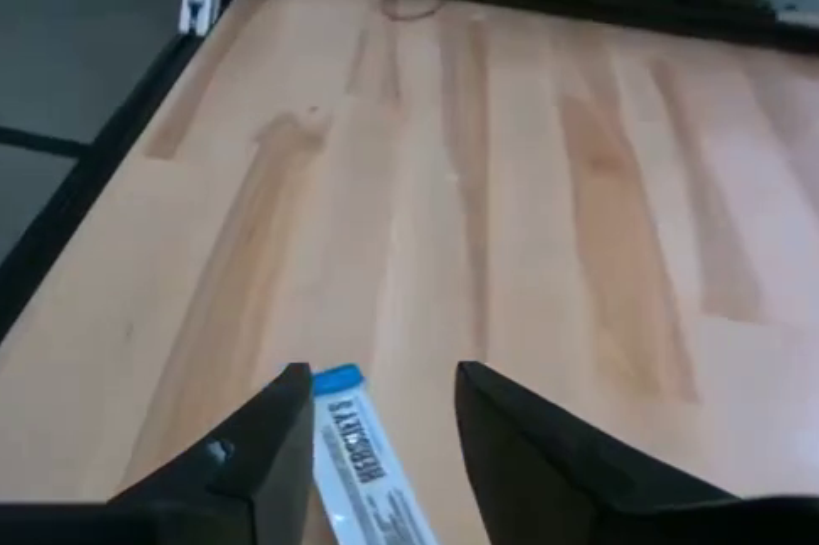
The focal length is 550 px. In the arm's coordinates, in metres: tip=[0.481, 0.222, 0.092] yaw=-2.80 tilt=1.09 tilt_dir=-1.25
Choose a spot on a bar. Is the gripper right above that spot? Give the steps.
Bar: at (375, 503)
Going straight down, the gripper lands at: (370, 529)
Gap right in the image ≈ 0.002 m
Gap up in the image ≈ 0.008 m
Image right, in the arm's axes = (cos(yaw), sin(yaw)) = (cos(-2.80), sin(-2.80)) = (-0.942, -0.335)
Image up, in the arm's axes = (-sin(yaw), cos(yaw)) = (0.335, -0.942)
Move = gap right · image right + gap up · image up = 0.002 · (-0.942, -0.335) + 0.008 · (0.335, -0.942) = (0.001, -0.008) m
Goal = tip + move = (0.481, 0.222) + (0.001, -0.008) = (0.482, 0.214) m
Length of the move = √(0.001² + (-0.008)²) = 0.008 m
Lined up (within 0.02 m)? 0.008 < 0.02, so yes
